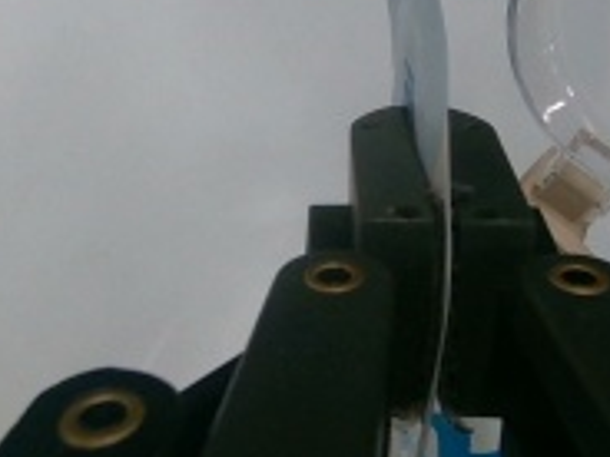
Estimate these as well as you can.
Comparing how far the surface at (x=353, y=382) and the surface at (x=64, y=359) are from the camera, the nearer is the surface at (x=353, y=382).
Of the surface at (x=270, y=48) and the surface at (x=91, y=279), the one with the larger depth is the surface at (x=270, y=48).
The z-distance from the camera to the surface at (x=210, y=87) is 27.6 centimeters.
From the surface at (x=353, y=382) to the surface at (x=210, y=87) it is 22.6 centimeters.
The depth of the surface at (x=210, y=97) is 27.4 centimeters.
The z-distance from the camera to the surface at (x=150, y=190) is 25.8 centimeters.
